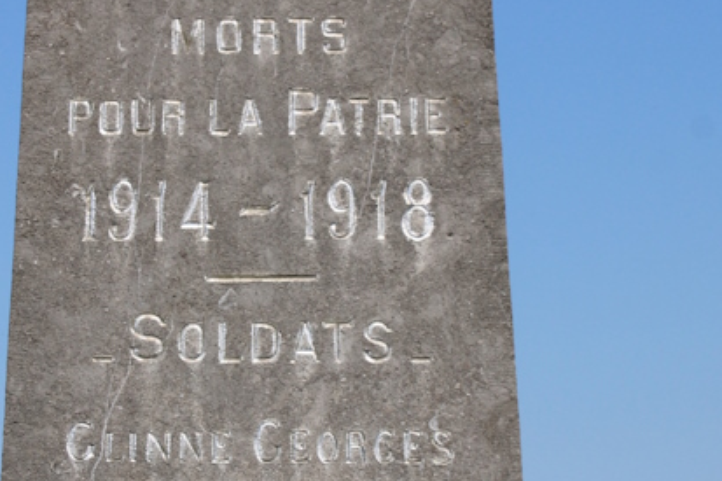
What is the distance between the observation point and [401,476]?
6.70m

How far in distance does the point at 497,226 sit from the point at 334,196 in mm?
602

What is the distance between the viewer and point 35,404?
263 inches

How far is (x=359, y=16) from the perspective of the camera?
282 inches

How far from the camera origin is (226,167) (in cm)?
694

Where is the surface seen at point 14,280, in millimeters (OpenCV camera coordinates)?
(-1252, 145, 6808)

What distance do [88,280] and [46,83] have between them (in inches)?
30.7

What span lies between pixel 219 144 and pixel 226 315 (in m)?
0.65

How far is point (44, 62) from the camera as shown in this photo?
7.03 meters

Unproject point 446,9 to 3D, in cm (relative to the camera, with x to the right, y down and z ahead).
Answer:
(32, -87, 717)

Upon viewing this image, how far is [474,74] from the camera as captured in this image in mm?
7099

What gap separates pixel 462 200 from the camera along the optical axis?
274 inches

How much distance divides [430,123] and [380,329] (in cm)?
80

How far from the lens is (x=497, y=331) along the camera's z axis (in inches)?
270

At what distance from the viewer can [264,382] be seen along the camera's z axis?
22.1 feet

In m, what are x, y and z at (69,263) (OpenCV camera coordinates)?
(-1.06, 0.08, 6.82)

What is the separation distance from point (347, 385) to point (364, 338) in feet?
0.61

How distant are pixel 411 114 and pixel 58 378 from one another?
5.31 ft
